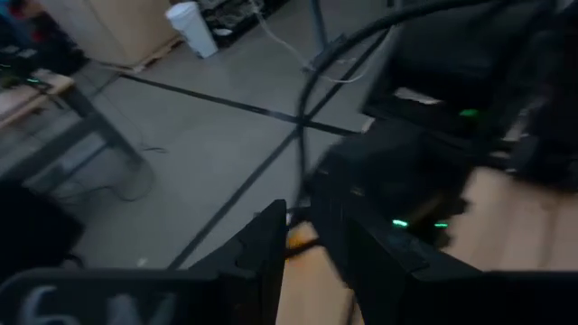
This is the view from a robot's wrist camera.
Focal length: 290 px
- Checking: how far is the surface at (201, 75) from my camera right now? I need it in metres.
- That's 3.59m.
- What distance separates the surface at (281, 64) from the camera? I need it in metres.
- Estimated at 3.20m.
- For my depth test, please say which of the surface at (330, 183) and the surface at (308, 16) is the farther object.
- Probably the surface at (308, 16).
- Guess how far the surface at (500, 32) is from the lens. I need it in metres.
- Around 0.14m.
- Camera-to-surface at (131, 31) range? I need it in metres.
- Approximately 3.79m.
- What's the range from the camera to the surface at (548, 118)? I need it in metres.
- It's 0.46m away.
